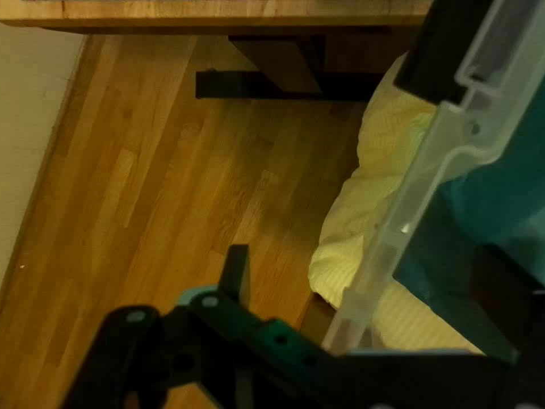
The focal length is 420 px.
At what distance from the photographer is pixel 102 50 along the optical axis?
4.659ft

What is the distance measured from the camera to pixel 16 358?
164.1cm

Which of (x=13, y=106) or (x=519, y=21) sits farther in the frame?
(x=13, y=106)

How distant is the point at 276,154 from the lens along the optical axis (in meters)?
1.299

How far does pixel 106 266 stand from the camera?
150.6 cm

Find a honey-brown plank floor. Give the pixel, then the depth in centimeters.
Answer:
[147,187], 143.1 centimeters

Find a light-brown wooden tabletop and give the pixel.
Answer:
(214, 10)

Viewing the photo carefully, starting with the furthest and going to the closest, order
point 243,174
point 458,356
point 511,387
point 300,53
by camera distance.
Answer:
point 243,174, point 300,53, point 458,356, point 511,387

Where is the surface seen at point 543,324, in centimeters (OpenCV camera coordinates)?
(6.3, 2.8, 9.5)

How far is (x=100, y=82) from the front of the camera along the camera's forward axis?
1432 mm

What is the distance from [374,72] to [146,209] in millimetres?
864

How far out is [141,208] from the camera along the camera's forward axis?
4.741 ft

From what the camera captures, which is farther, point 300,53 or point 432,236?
point 300,53

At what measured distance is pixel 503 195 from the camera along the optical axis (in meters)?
0.179

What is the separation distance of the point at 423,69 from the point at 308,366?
112mm

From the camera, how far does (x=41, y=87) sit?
137.4 cm

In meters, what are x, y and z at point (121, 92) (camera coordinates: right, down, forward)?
(-0.507, -0.376, 1.418)

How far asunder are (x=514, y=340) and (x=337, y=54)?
3.794 ft

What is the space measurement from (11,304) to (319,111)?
4.493ft
